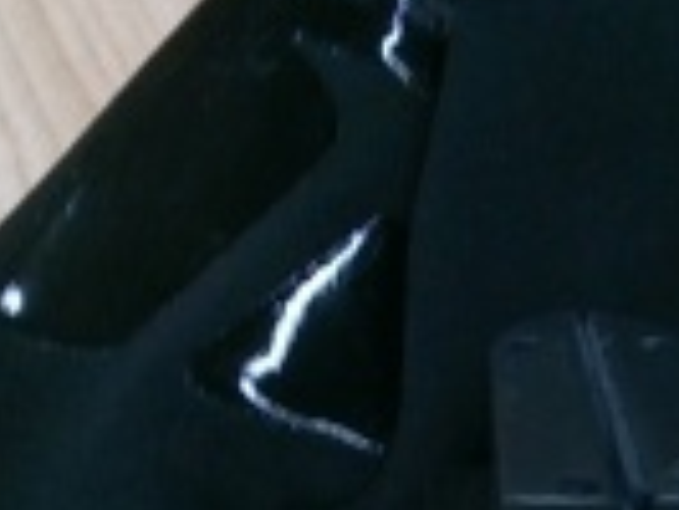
### Which one is farther, camera-wise: the surface at (x=278, y=323) or the surface at (x=176, y=124)?
surface at (x=176, y=124)

### What distance separates the surface at (x=125, y=328) from the surface at (x=176, y=124)? Use millimeters. Leave out the unit.
28

### Using depth, how far is the surface at (x=278, y=323) from the surface at (x=487, y=89)? Use millimeters. Leave out the unit.
36

### Please determine how far apart the surface at (x=615, y=293) and the surface at (x=186, y=181) are. Use millimeters. Leave out the unit.
50

### Depth reading at the surface at (x=421, y=226)? Use millimeters. Leave out the unit.
117

### Please report the distance between the lens and the surface at (x=615, y=293). Use millimeters. Leave out the unit.
111

